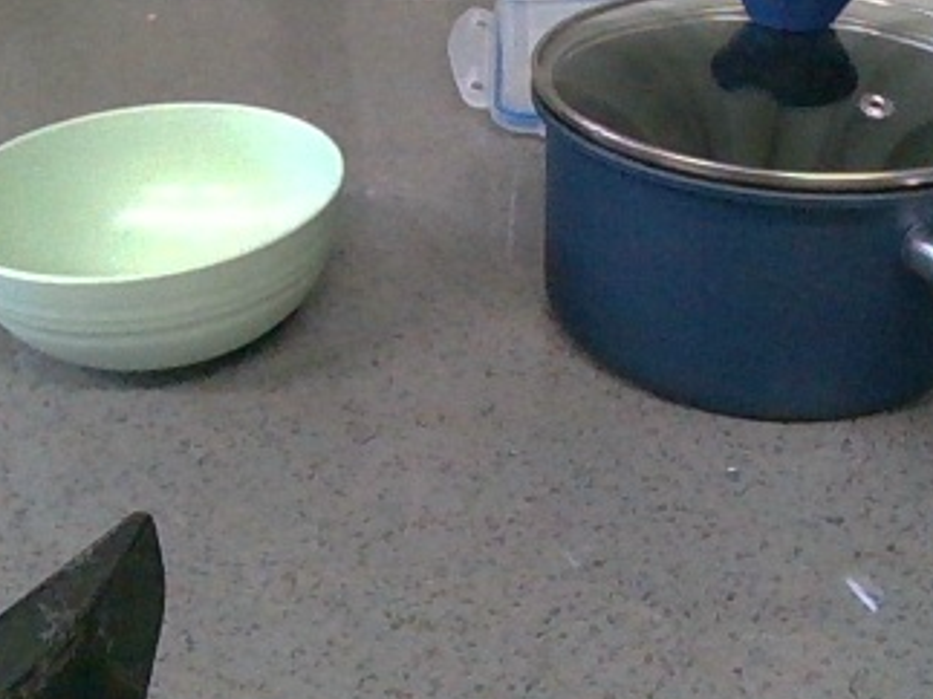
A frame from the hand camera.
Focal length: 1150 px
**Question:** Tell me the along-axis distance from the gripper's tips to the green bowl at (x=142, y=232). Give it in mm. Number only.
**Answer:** 314

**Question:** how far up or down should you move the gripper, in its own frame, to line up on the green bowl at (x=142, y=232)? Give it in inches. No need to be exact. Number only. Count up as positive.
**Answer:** -5

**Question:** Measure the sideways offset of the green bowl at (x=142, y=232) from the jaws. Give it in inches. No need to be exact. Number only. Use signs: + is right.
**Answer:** -6

